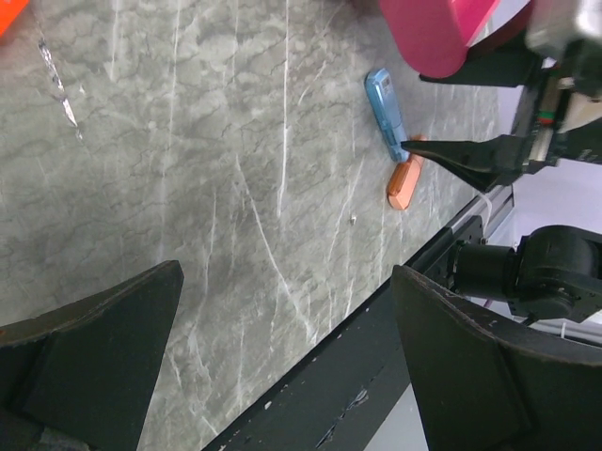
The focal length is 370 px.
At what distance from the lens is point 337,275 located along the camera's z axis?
287mm

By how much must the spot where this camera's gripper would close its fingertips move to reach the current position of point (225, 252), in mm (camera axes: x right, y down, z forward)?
(-36, -4, 60)

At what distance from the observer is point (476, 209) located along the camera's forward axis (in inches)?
19.85

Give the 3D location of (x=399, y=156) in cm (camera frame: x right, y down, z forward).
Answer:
(9.1, -6.5, 33.5)

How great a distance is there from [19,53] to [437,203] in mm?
385

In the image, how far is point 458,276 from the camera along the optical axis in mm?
415

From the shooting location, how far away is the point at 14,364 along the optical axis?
64 millimetres

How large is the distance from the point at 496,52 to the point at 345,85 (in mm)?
104

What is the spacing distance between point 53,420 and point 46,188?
104mm

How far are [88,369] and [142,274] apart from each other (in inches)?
1.65

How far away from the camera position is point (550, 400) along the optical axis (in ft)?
0.183

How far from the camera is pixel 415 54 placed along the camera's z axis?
0.264 metres

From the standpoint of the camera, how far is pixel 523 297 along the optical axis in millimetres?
355

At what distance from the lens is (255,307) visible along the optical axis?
228 millimetres

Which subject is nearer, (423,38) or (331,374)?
(423,38)

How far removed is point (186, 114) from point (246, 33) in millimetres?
66

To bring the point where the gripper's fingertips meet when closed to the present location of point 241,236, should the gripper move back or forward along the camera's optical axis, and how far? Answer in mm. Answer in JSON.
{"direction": "forward", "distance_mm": 68}

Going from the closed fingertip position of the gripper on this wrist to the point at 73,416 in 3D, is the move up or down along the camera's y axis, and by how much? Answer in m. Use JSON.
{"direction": "down", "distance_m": 0.024}

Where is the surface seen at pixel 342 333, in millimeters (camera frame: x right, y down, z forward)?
(34, 84, 294)

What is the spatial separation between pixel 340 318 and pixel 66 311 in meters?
0.225

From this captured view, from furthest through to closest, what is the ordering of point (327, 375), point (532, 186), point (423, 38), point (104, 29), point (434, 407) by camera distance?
point (532, 186) → point (327, 375) → point (423, 38) → point (104, 29) → point (434, 407)

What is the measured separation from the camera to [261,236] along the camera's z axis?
22.9cm

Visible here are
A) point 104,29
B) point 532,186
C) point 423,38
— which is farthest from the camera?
point 532,186

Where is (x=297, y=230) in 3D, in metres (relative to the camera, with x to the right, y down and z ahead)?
(-0.001, 0.002, 0.252)

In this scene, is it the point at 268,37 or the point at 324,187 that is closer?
the point at 268,37

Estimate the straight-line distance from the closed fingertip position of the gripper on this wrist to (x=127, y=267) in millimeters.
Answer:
77

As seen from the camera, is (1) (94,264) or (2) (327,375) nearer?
(1) (94,264)
